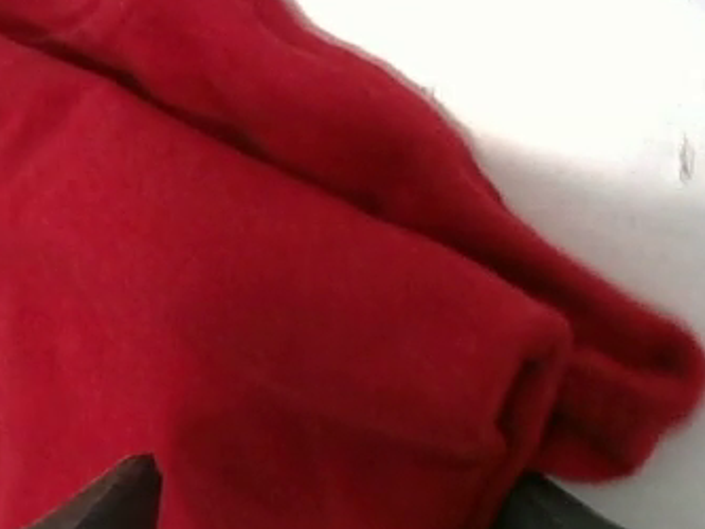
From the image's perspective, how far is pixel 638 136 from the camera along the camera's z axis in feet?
0.439

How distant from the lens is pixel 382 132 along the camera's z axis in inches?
5.53

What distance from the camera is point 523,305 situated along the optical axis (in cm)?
12.5

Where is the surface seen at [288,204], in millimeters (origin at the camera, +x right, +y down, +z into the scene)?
(-12, -10, 147)

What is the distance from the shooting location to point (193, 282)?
0.154m

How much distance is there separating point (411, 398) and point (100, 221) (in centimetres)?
7.6

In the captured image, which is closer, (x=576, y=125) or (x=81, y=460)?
(x=576, y=125)

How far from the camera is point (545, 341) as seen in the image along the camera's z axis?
12.3 centimetres

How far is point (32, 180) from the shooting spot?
0.176 meters

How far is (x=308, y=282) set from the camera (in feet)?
0.468

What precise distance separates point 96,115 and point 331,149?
0.054 metres

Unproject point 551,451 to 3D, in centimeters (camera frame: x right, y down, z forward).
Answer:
(3.2, 3.1, 13.4)

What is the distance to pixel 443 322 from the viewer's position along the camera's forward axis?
12.9 cm

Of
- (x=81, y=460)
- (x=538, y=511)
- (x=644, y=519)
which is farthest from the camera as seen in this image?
(x=81, y=460)

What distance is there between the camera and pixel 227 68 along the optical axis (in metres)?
0.155

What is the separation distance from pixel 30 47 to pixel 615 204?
0.428 ft

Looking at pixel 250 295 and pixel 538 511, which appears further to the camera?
pixel 250 295

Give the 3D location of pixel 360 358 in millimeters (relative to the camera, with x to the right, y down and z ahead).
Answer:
(1, 16, 137)

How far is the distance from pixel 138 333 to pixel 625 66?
0.337ft

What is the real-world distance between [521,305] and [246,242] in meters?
0.052

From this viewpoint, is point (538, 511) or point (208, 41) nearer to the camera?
point (538, 511)

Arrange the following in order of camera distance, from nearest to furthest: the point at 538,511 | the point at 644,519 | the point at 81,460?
the point at 538,511 → the point at 644,519 → the point at 81,460
